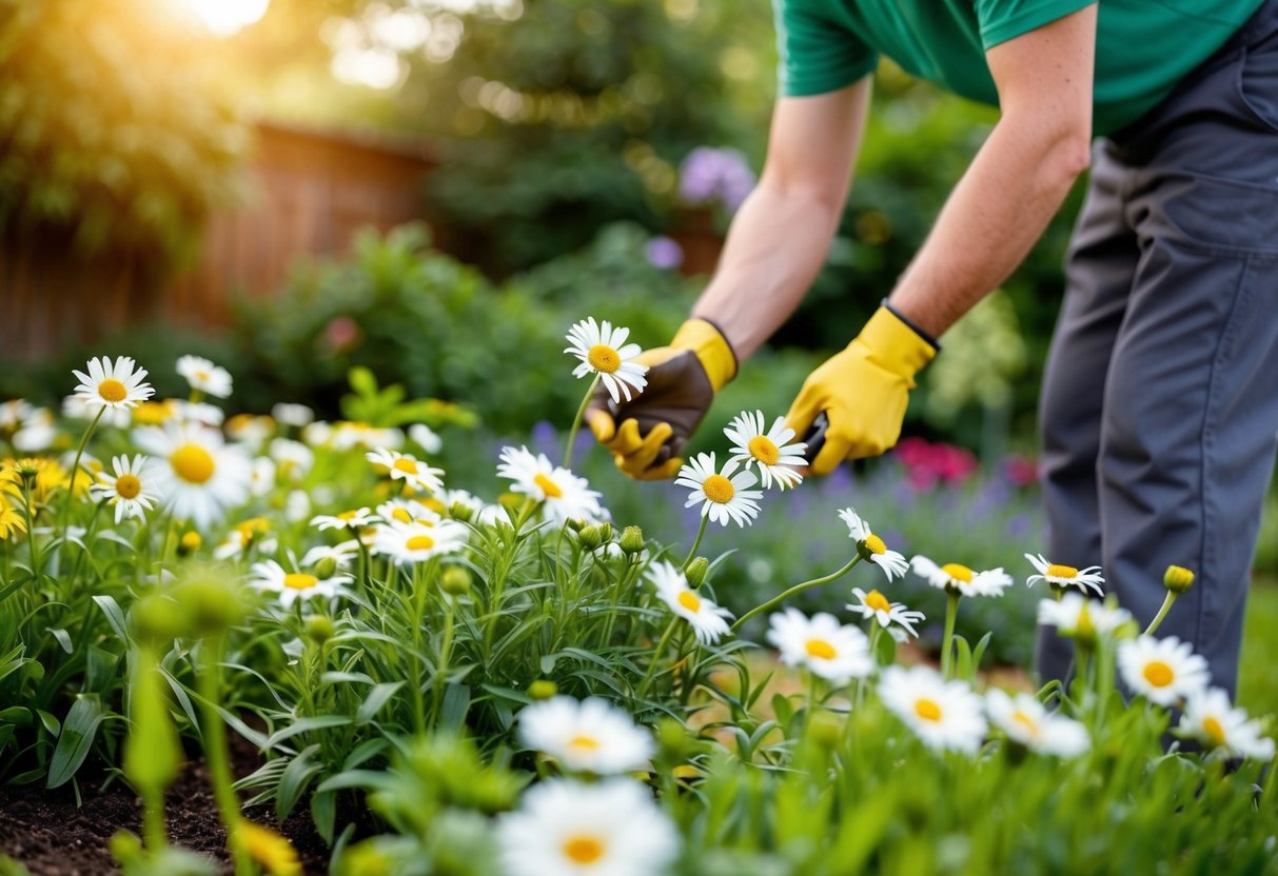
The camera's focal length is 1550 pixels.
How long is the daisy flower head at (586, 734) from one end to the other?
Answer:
About 7.1 cm, I think.
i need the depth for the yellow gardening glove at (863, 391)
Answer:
124.9 cm or so.
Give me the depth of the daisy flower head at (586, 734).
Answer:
I'd estimate 80.9 cm.
